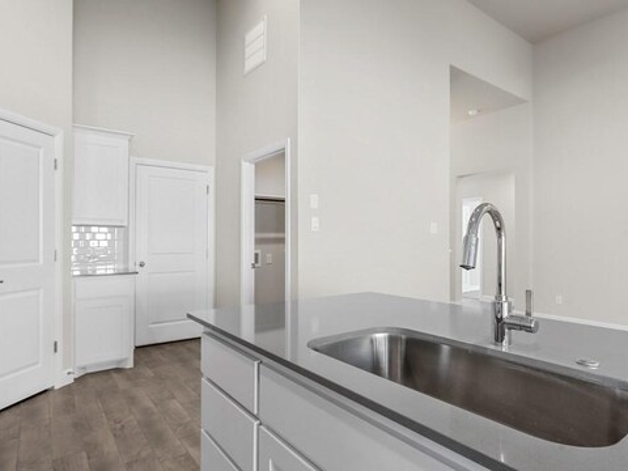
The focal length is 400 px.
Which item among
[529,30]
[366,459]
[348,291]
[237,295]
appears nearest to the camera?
[366,459]

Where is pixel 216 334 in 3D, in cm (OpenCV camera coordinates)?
(-34, 34, 140)

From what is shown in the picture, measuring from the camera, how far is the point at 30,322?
118 inches

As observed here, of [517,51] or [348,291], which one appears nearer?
[348,291]

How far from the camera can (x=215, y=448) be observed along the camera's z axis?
4.46 ft

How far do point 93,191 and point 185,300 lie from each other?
1.55 m

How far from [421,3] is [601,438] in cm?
436

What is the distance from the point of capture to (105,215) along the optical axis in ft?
12.6

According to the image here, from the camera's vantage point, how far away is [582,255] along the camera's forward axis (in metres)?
5.07

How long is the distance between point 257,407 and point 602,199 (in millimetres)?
5376

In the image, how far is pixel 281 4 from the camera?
3508 mm

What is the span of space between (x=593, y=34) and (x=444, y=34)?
216cm

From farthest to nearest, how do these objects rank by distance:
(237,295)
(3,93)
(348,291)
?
1. (237,295)
2. (348,291)
3. (3,93)

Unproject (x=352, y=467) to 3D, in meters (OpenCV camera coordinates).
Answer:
(0.07, 0.45, 0.77)

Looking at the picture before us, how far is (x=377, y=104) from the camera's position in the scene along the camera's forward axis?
12.4 feet

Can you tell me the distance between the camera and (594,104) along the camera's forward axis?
496 cm

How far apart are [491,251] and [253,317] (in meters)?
6.00

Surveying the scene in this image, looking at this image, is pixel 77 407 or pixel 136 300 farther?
pixel 136 300

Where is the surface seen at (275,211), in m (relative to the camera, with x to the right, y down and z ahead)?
(-0.52, -0.32, 5.39)

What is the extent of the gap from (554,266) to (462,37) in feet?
10.4

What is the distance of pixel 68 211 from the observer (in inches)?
131

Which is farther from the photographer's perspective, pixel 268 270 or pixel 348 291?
pixel 268 270

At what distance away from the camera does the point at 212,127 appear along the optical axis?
16.1 feet
